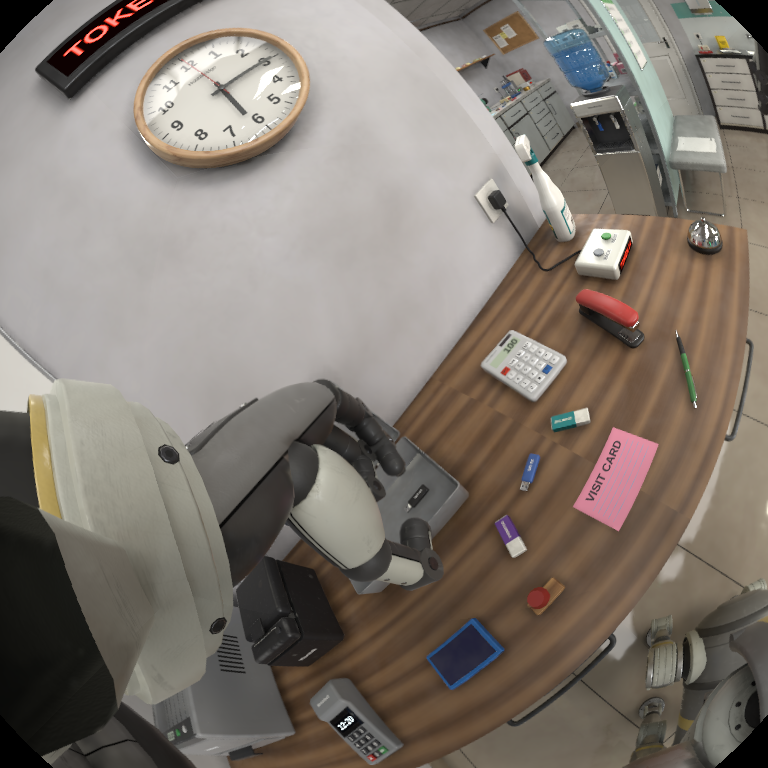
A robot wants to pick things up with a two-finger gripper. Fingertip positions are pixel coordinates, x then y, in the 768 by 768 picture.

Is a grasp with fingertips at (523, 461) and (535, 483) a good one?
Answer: No

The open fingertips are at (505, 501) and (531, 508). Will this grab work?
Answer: No

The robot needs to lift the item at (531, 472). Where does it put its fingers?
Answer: [[517, 469], [542, 474]]

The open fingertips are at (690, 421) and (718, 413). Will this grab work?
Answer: No

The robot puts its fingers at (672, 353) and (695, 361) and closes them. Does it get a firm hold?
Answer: Yes

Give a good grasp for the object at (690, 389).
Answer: [[673, 371], [698, 363]]

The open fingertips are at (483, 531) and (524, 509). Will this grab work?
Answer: Yes

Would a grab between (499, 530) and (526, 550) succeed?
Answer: No

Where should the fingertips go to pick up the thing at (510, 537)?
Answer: [[498, 545], [525, 528]]

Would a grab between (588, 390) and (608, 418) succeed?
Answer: No

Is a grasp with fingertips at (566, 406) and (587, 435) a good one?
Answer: Yes

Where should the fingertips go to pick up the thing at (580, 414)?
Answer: [[568, 408], [572, 434]]

